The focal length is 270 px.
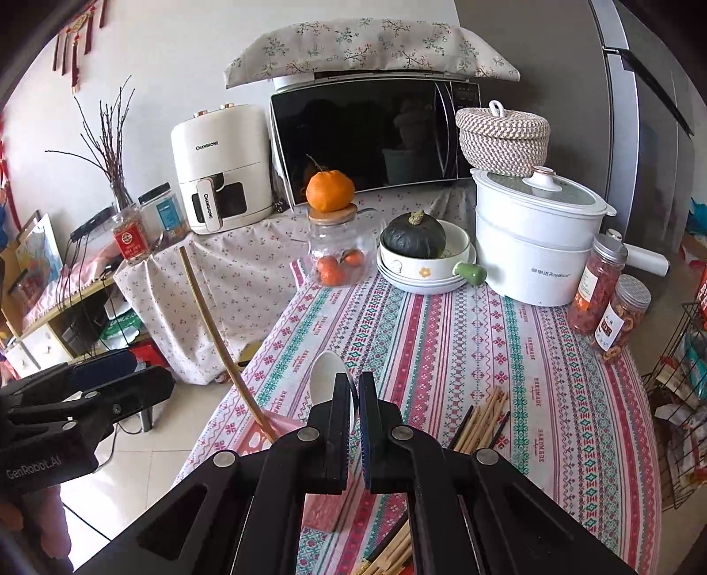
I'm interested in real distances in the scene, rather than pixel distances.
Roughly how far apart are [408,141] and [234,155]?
36.6 cm

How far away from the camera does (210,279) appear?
60.0cm

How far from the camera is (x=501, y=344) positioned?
327 millimetres

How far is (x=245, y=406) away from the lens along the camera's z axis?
0.31 m

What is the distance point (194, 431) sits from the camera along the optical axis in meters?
0.61

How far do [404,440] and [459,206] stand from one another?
0.67 meters

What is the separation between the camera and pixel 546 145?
29.4cm

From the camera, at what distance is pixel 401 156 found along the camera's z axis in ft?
1.64

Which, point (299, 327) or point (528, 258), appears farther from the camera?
point (299, 327)

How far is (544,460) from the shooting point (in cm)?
20.0

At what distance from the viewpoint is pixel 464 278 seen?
374mm

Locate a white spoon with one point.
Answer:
[329,376]

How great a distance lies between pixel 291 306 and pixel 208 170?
0.36 meters

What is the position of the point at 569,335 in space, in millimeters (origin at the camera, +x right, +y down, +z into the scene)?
(318, 35, 313)

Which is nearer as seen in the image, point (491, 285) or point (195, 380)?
point (491, 285)

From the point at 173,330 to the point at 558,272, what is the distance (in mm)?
817

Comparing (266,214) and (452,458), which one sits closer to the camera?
(452,458)

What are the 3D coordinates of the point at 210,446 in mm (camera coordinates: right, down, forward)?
(-175, 163, 268)
